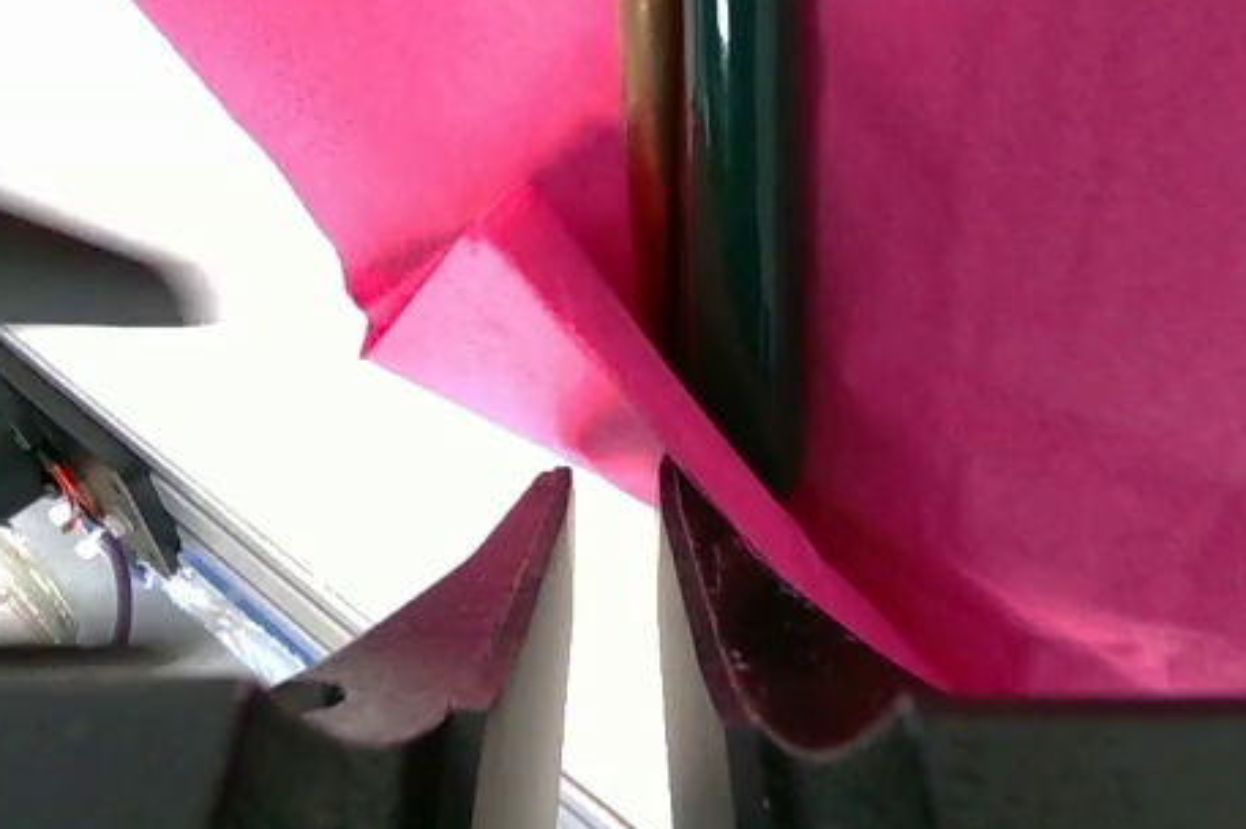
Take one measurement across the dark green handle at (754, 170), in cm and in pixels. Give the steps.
Actual size ≈ 1.2 cm
Endpoints: (688, 170), (800, 170)
Apparent size = 800 - 688 = 112 px
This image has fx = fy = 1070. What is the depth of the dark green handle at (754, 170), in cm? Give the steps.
Depth = focal length * actual size / apparent size = 1070 * 1.2 / 112 = 11.5 cm
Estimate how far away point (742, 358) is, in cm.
12.6
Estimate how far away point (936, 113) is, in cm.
9.9
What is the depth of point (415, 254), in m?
0.176
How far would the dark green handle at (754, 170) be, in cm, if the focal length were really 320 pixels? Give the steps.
Depth = focal length * actual size / apparent size = 320 * 1.2 / 112 = 3.4 cm
